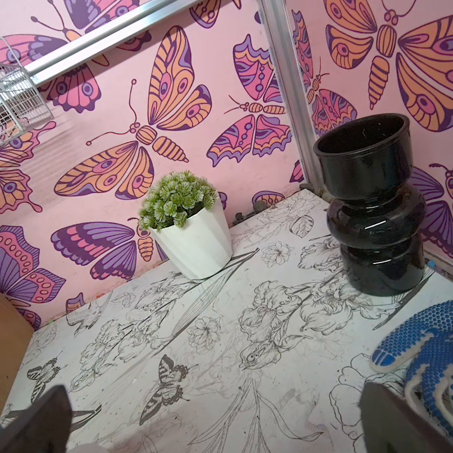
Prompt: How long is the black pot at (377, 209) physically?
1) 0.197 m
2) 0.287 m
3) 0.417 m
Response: 1

